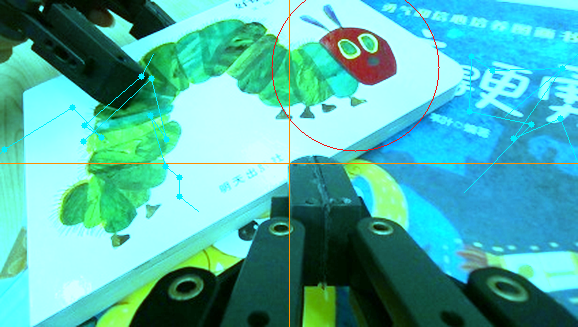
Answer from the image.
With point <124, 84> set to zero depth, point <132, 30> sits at 5.3 centimetres.
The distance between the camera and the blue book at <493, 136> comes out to 11.4 centimetres.
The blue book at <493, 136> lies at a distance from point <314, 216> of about 8.7 centimetres.
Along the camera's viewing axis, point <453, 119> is 12.1 centimetres out.
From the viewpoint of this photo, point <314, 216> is 7.2 centimetres away.
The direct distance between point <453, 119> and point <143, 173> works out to 12.1 centimetres.
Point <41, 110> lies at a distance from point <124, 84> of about 5.0 centimetres.
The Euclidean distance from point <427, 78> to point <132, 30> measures 17.2 centimetres.
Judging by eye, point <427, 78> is 10.8 centimetres from the camera.
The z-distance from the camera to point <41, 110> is 14.1 centimetres.
